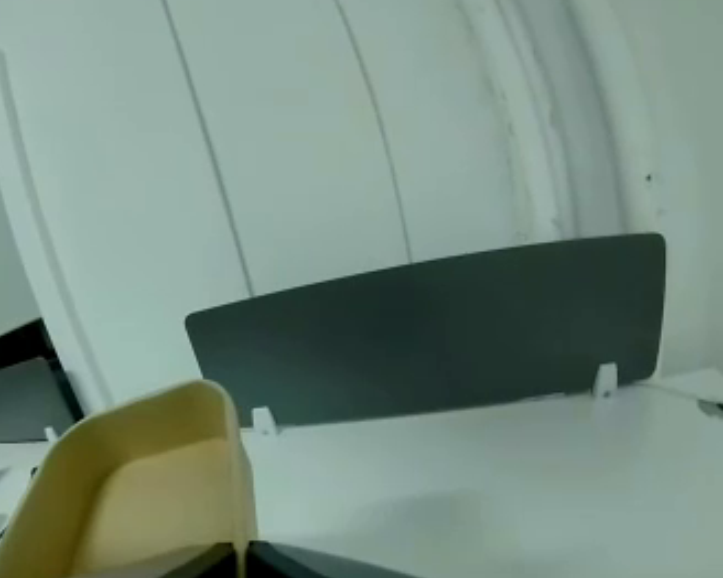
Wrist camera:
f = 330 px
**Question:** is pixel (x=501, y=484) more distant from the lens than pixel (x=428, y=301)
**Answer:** No

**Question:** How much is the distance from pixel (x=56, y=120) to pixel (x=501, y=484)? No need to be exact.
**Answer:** 1094 mm

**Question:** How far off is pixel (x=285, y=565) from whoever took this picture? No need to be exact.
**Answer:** 72 mm

